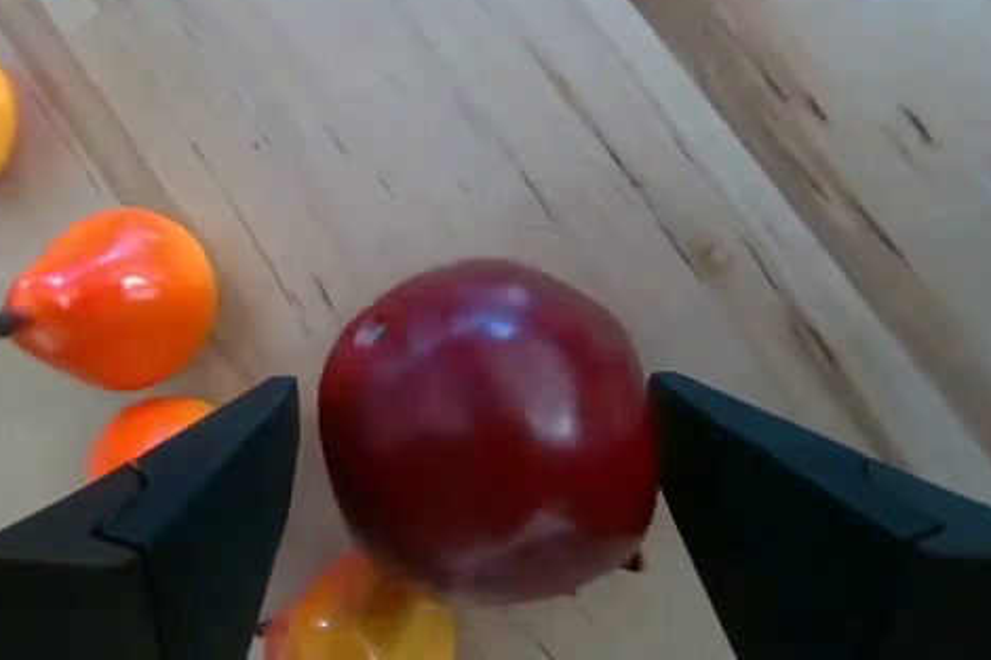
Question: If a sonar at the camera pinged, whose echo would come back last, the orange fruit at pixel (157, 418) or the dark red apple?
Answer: the orange fruit

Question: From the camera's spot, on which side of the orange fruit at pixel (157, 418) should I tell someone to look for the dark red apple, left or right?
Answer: right

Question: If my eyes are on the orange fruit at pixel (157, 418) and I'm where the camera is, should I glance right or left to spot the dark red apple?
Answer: right

